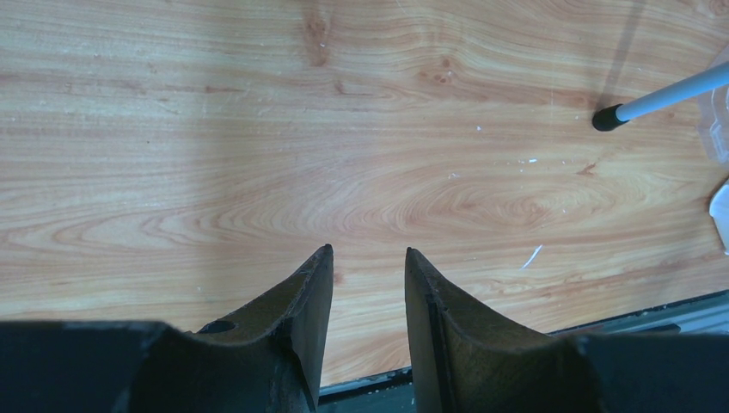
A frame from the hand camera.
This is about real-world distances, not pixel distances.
(1) Distance from pixel x=76, y=281 to pixel x=571, y=241?
Solution: 0.422 m.
(2) From this vantage point, how far off is pixel x=76, y=281?
Solution: 0.219 m.
(3) does the camera sit more than 0.062 m from pixel x=318, y=346
Answer yes or no.
Solution: Yes.
(4) 0.1 m — is pixel x=197, y=107 closer than that to the camera? Answer yes or no.
Solution: No.
